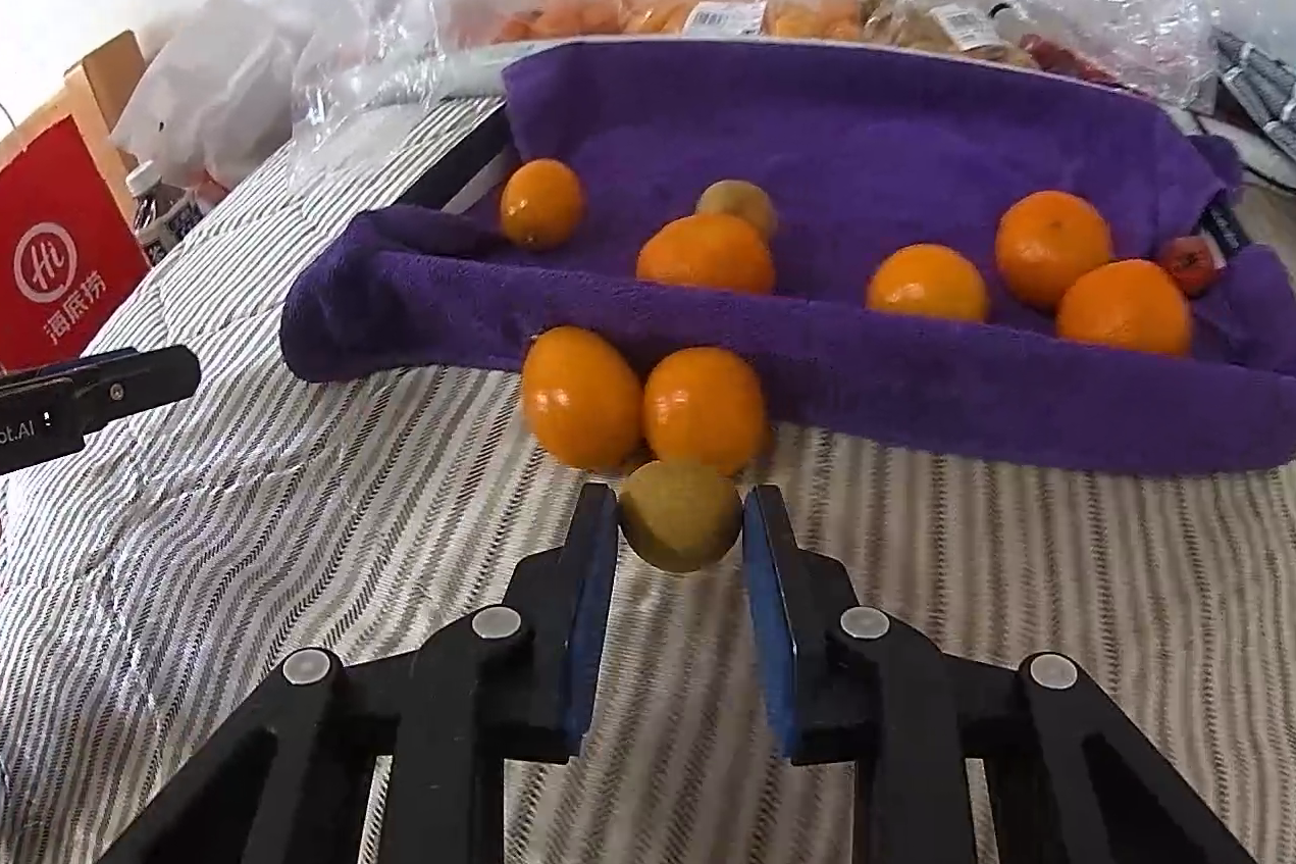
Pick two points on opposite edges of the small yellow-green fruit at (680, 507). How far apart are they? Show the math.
True span ~ 2.3 cm
Edge pixels: (680, 459), (680, 573)
Span in pixels = 573 - 459 = 114 px
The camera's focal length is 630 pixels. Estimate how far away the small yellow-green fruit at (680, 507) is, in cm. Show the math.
Depth = focal length * true span / span in pixels = 630 * 2.3 / 114 = 12.7 cm
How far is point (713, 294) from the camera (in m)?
0.162
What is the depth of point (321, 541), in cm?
15.7
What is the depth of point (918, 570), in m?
0.138
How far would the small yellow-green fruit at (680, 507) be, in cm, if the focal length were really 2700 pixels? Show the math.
Depth = focal length * true span / span in pixels = 2700 * 2.3 / 114 = 54.5 cm
